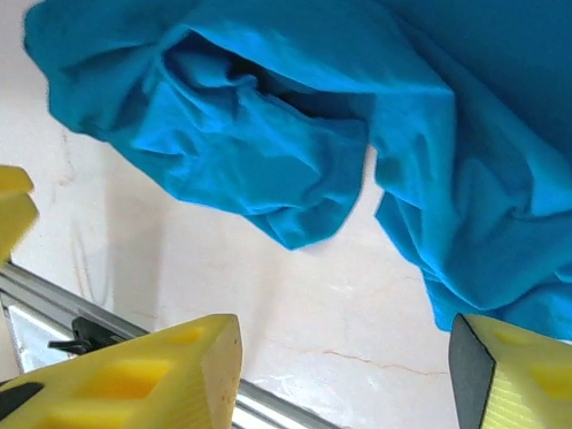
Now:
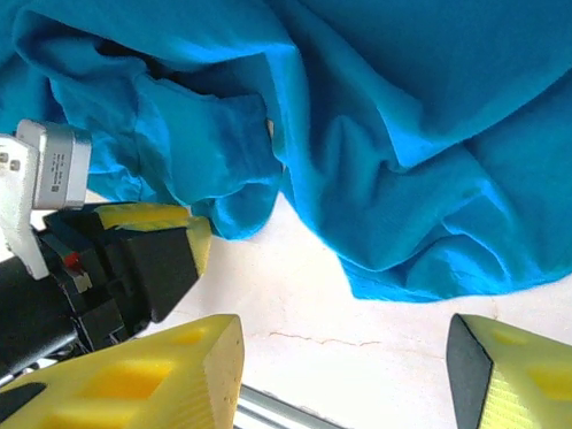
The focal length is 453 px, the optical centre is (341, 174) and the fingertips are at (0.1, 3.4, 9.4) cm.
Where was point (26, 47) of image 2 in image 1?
[165, 57]
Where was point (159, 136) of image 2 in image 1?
[251, 144]
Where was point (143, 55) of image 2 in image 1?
[265, 75]
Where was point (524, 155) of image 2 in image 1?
out of view
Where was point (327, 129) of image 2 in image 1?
[460, 170]
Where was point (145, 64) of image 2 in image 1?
[256, 80]
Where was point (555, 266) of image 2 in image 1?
out of view
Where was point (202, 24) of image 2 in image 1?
[360, 60]
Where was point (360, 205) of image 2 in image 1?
[474, 243]
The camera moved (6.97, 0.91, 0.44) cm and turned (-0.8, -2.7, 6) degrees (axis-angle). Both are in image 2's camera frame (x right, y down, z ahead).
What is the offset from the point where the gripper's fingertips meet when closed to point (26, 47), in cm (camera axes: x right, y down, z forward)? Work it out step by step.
Match in image 1: (165, 57)
Lens distortion: small
Corrected for the turn = (165, 57) rotated by (0.8, 2.7, -6) degrees = (177, 70)
Disparity in x = 177 - 26 = 151 px
Pixels from centre = 177 - 341 = -164 px
Depth = (focal length * move right - pixels from centre * move ahead) / disparity = (453 * 6.97 - (-164) * 0.44) / 151 = (3157.41 - (-72.16)) / 151 = 3229.57 / 151 = 21.4 cm
Right of the camera ≈ -15.1 cm
Down from the camera ≈ -6.1 cm
Offset = (right, down, depth) - fingertips = (-15.1, -6.1, 21.4) - (0.1, 3.4, 9.4) = (-15.2, -9.5, 12.0) cm
Between the fingers? no
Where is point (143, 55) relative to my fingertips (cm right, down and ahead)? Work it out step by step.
Match in image 1: (265, 75)
Lens distortion: small
Corrected for the turn = (265, 75) rotated by (0.8, 2.7, -6) degrees = (276, 76)
Disparity in x = 276 - 143 = 133 px
Pixels from centre = 276 - 341 = -65 px
Depth = (focal length * move right - pixels from centre * move ahead) / disparity = (453 * 6.97 - (-65) * 0.44) / 133 = (3157.41 - (-28.6)) / 133 = 3186.01 / 133 = 24.0 cm
Right of the camera = (x - centre x) * depth / focal length = (143 - 341) * 24.0 / 453 = -10.5 cm
Down from the camera = (y - centre y) * depth / focal length = (55 - 174) * 24.0 / 453 = -6.3 cm
Offset = (right, down, depth) - fingertips = (-10.5, -6.3, 24.0) - (0.1, 3.4, 9.4) = (-10.6, -9.7, 14.6) cm
Between the fingers? no
